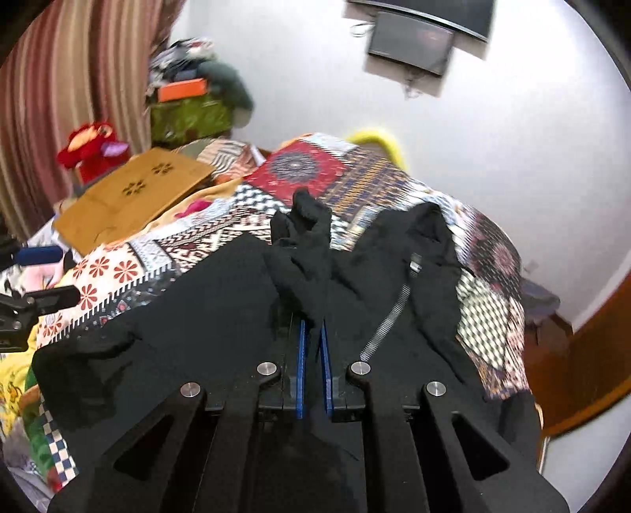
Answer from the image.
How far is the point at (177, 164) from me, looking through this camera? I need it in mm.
689 millimeters
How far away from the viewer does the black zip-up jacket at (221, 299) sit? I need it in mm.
282 millimeters
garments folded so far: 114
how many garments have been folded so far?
114 garments
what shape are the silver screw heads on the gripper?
round
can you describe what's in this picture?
a robot gripper with blue-edged fingers is over a black zip-up garment spread on a bed with a colorful patchwork cover, with a striped curtain and a pale wall behind it.
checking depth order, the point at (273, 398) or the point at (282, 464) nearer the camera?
the point at (273, 398)
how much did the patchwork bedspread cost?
can't tell from the photo
